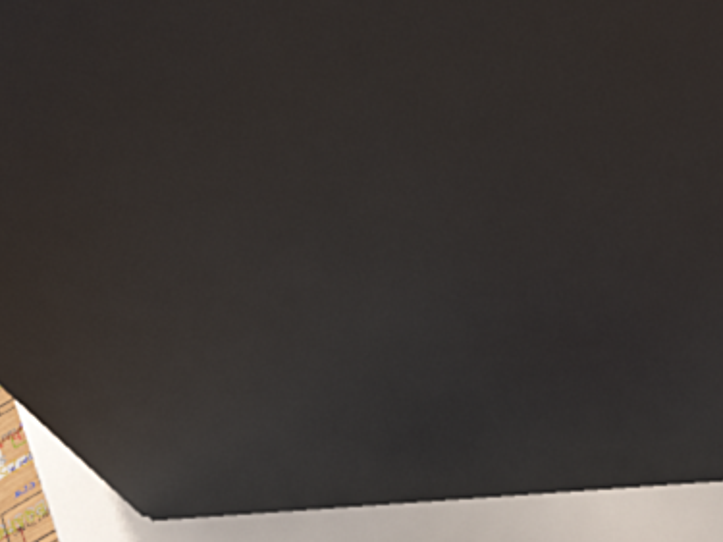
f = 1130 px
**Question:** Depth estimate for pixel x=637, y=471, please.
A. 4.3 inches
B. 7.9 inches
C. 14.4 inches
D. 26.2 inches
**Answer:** D

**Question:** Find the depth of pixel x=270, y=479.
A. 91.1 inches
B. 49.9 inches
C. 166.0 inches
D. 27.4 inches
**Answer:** D

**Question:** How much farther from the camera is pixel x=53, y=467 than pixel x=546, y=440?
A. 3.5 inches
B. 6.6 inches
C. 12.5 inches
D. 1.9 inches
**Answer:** B

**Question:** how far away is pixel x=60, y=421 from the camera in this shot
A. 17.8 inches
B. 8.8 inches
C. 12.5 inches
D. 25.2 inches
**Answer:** D

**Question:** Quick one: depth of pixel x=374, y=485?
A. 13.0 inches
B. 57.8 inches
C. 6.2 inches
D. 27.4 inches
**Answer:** D

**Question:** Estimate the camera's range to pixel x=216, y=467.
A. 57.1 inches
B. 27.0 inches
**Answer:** B

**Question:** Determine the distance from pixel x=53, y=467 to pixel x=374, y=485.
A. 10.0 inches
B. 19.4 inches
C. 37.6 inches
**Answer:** A

